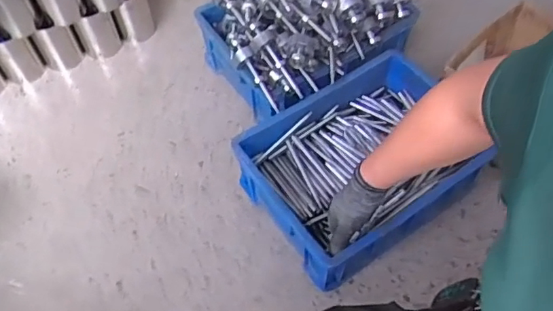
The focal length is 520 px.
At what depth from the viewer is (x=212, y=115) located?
113.9 centimetres

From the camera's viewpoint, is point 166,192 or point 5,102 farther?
point 5,102

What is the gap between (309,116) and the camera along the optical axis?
3.248ft

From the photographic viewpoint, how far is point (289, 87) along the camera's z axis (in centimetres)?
97.3

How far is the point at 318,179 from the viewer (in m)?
0.956

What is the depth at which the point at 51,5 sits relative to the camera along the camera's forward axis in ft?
3.556

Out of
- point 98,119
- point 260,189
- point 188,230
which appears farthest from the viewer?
point 98,119

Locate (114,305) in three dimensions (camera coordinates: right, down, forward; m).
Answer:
(-0.286, 0.265, 0.914)

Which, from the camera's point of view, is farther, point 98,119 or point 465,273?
point 98,119

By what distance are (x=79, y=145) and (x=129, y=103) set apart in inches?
5.66

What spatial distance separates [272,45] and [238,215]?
0.330 m

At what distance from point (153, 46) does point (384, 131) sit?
2.016ft

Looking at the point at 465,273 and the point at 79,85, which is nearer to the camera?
the point at 465,273

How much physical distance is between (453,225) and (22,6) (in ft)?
3.165

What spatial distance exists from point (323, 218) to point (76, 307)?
46.1 centimetres

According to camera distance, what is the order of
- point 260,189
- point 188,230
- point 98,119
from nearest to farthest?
point 260,189
point 188,230
point 98,119

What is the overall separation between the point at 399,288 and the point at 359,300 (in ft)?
0.250

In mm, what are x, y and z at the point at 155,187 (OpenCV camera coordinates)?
(-243, 65, 1046)

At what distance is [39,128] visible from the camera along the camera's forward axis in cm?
113.6

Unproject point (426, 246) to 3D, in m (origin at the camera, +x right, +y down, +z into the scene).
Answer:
(0.281, 0.170, 0.973)

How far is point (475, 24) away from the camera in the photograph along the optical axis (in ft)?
4.523

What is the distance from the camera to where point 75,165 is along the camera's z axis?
107.6cm

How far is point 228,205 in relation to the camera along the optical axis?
1.013m
